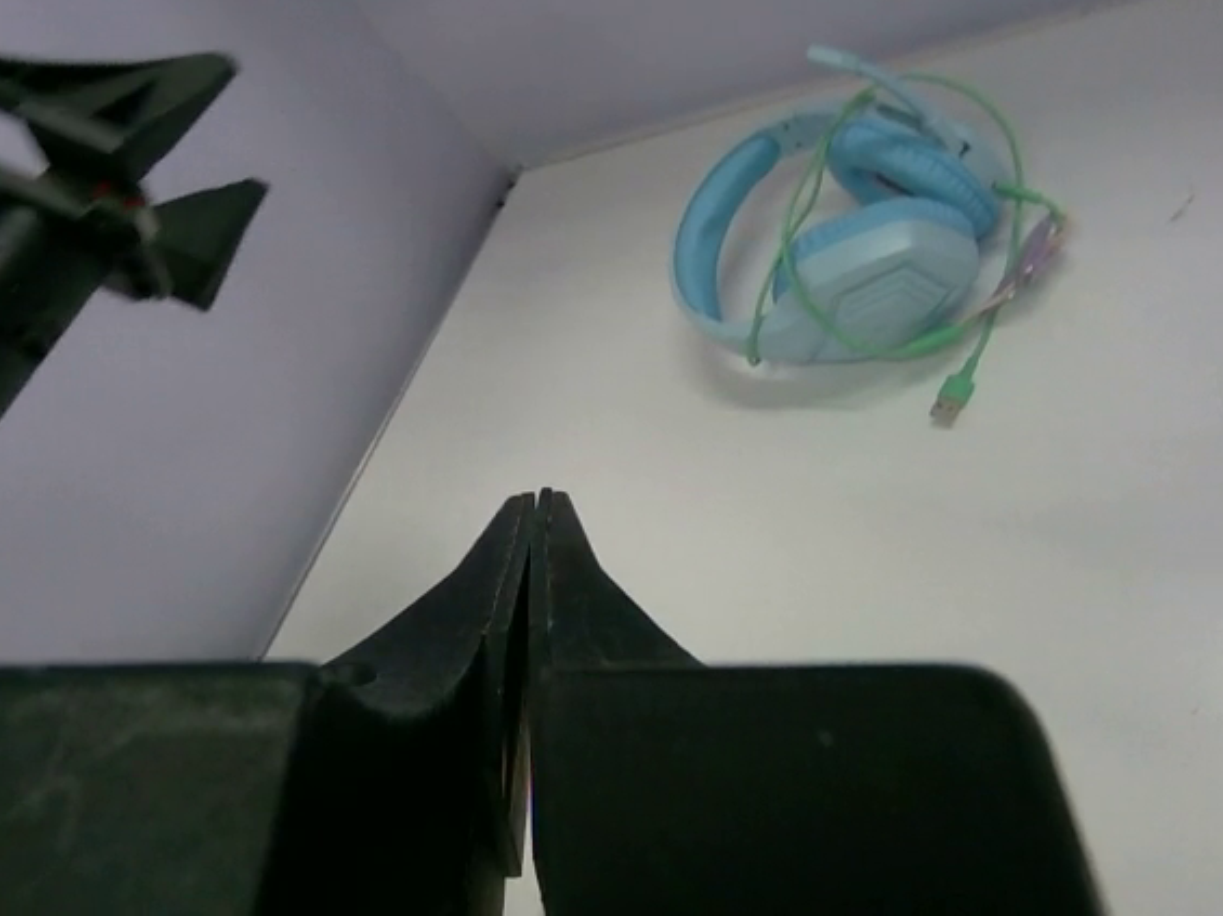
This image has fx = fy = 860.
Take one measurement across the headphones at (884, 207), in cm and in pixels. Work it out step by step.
Physical size ~ 18.5 cm
Edge pixels: (760, 358), (954, 122)
Size in the image = sqrt((954 - 760)**2 + (358 - 122)**2) = 306 px
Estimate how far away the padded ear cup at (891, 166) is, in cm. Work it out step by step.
Physical size ~ 11.0 cm
Edge pixels: (829, 147), (1001, 200)
Size in the image = sqrt((1001 - 829)**2 + (200 - 147)**2) = 180 px
Depth = focal length * physical size / size in the image = 860 * 11.0 / 180 = 52.6 cm
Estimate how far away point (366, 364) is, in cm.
92.4
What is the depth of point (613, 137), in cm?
90.5
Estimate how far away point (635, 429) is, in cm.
62.8
